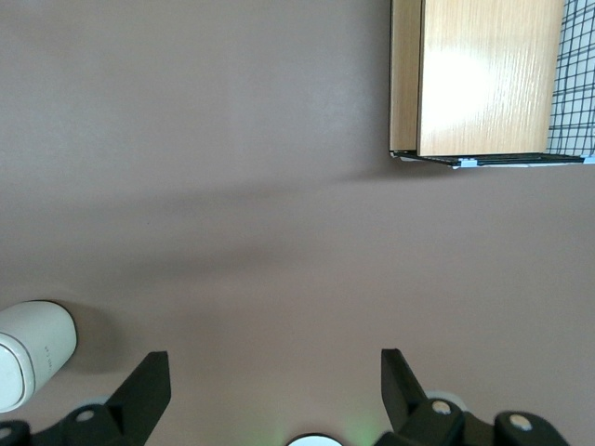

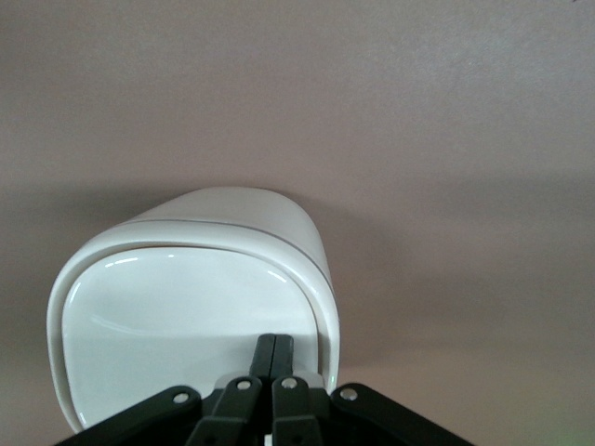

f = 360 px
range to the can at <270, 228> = 6.4 in.
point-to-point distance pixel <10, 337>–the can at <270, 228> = 11.0 in.
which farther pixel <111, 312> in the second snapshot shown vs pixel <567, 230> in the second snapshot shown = Pixel <567, 230> in the second snapshot shown.
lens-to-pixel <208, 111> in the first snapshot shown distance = 22.3 in.
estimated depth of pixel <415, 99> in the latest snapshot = 9.6 in.
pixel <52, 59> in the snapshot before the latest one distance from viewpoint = 21.6 in.
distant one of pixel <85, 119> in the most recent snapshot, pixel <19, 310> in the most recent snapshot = Pixel <19, 310> in the most recent snapshot.
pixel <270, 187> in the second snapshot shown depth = 10.2 in.
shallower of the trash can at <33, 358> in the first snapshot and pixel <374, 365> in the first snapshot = The trash can at <33, 358> in the first snapshot.
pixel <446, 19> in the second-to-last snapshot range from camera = 15.5 in.
